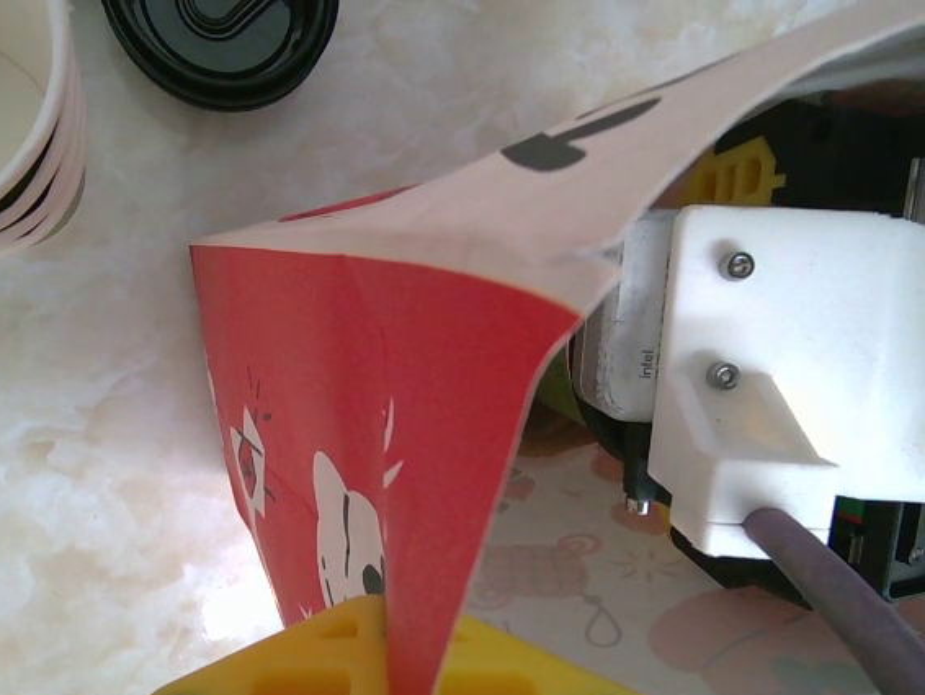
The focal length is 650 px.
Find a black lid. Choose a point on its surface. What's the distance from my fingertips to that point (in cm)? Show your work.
Where the fingertips would meet: pixel (396, 632), depth: about 9.4 cm
Black lid: pixel (226, 56), depth: about 26.1 cm
Ahead = object depth - fingertip depth = 26.1 - 9.4 = 16.7 cm
Right of the fingertips: about -6.8 cm
Down from the fingertips: about -17.4 cm
Total distance = sqrt(ahead^2 + right^2 + down^2) = sqrt(16.7^2 + (-6.8)^2 + (-17.4)^2) = 25.1 cm
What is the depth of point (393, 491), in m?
0.079
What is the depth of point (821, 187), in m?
0.153
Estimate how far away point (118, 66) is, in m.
0.263
